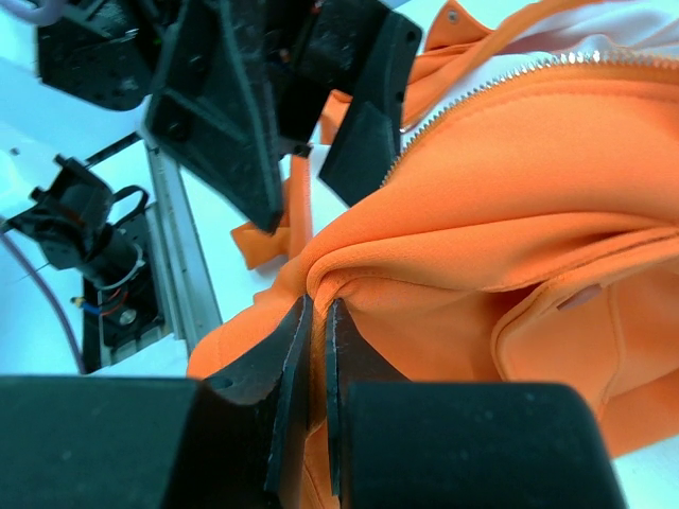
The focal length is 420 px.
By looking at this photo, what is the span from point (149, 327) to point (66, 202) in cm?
14.8

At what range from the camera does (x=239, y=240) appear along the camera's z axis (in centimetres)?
42.1

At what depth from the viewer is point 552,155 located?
0.412 feet

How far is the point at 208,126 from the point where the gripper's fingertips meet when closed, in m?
0.094

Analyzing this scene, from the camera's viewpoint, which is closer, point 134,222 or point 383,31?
point 383,31

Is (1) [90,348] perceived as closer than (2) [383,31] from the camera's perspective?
No

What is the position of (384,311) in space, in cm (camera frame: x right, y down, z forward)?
(1.5, 1.7, 14.0)

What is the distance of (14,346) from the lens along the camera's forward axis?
501 millimetres

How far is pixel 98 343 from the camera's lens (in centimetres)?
45.6

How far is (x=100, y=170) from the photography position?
0.680m

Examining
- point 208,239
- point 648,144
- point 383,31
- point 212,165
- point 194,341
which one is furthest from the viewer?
point 208,239

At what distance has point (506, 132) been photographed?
0.133 m

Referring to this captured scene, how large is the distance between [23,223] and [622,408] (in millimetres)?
493

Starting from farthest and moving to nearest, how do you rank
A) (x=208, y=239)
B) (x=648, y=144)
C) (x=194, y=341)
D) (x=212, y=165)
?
(x=208, y=239) → (x=194, y=341) → (x=212, y=165) → (x=648, y=144)

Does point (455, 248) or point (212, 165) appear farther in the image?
point (212, 165)

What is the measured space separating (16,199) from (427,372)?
0.392 m

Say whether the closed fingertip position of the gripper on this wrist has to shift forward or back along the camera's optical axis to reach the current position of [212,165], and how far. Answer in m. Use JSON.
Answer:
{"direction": "forward", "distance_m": 0.027}

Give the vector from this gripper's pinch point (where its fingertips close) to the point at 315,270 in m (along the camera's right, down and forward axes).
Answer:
(-0.001, -0.013, -0.017)

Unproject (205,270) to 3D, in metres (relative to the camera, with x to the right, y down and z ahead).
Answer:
(-0.155, 0.012, 0.477)

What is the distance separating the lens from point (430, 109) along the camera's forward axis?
469 millimetres

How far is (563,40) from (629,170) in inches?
16.42

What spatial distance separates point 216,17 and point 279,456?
17.2 cm

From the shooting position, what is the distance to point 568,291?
0.128 metres

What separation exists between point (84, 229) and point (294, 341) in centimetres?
39.3

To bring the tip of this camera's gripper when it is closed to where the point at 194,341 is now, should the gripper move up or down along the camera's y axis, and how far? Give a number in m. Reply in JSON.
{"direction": "down", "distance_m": 0.066}

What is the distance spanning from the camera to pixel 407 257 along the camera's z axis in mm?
126

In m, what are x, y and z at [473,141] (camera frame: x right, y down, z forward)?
(0.043, -0.039, 0.135)
